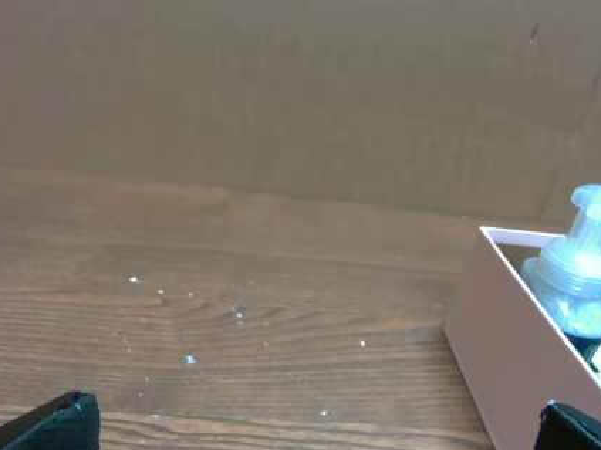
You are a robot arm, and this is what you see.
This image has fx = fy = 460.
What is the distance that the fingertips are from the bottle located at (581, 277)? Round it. The separation between the fingertips and the bottle located at (581, 277) measures 9 in.
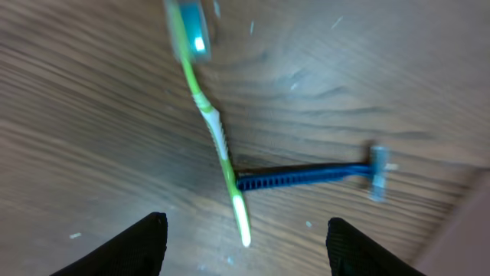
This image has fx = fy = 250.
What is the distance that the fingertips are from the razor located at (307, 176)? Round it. The separation between the fingertips and the razor located at (307, 176) measures 4 in.
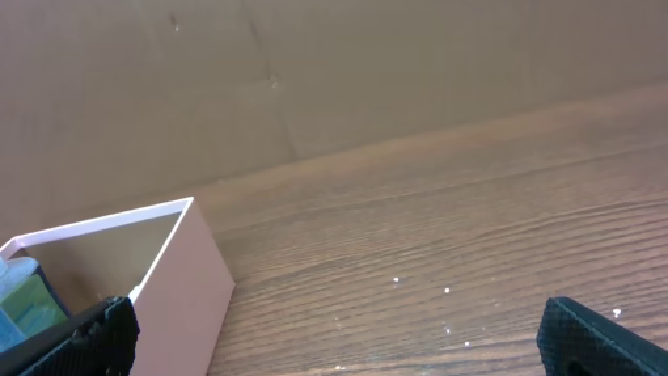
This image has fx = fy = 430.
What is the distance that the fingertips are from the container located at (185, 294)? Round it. The separation between the fingertips and the container located at (185, 294) measures 10 in.
